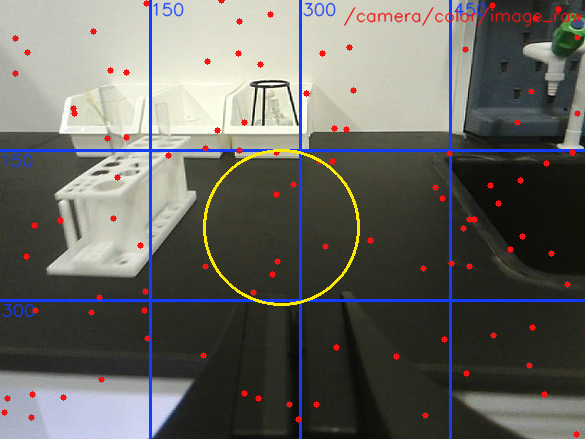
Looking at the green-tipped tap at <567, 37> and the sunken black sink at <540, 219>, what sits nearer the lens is the green-tipped tap.
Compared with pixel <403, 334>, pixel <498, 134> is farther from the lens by 514mm.
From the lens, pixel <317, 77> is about 1005mm away.
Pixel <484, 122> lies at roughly 903mm from the camera.
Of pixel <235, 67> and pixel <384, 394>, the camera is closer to pixel <384, 394>.
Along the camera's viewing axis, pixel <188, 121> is 1041mm out.
